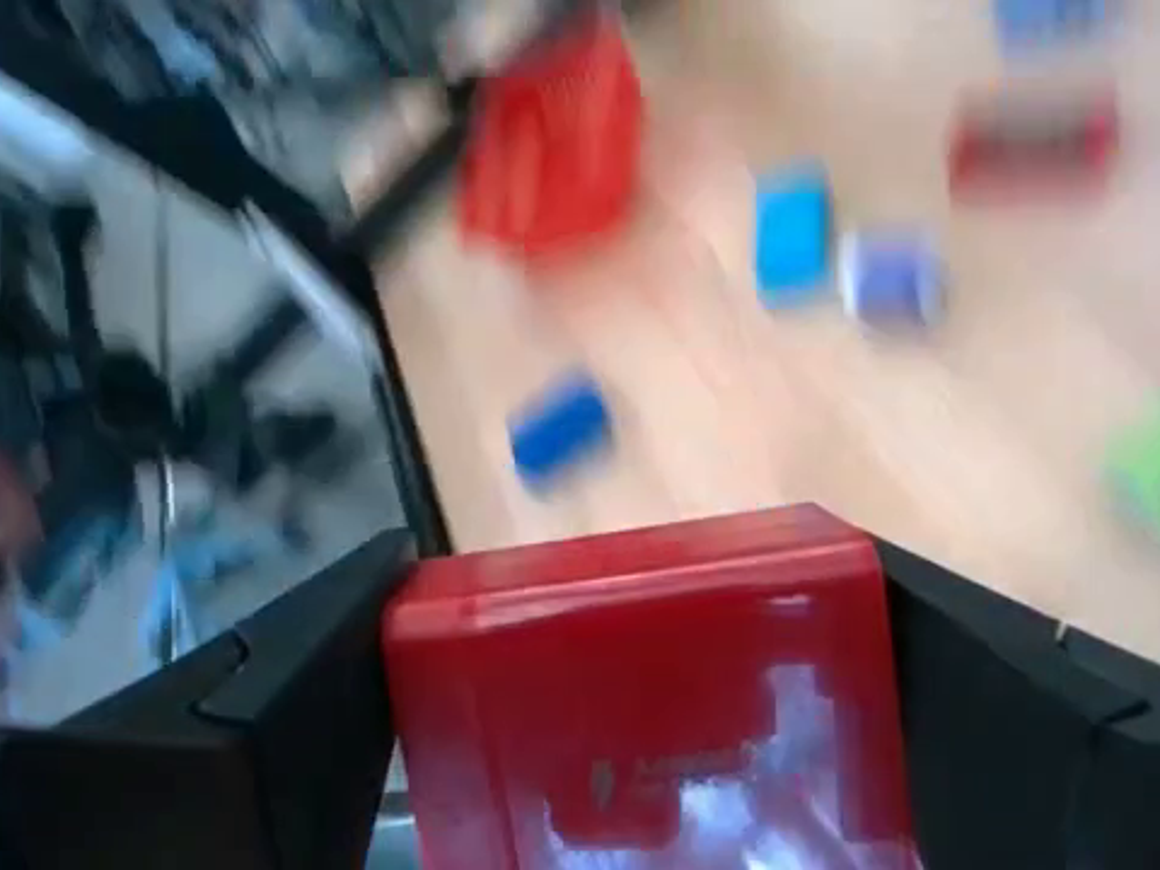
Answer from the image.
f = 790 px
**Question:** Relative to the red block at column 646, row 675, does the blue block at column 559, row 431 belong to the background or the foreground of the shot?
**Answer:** The background

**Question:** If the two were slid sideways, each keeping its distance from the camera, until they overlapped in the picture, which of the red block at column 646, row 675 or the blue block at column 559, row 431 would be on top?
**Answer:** The red block

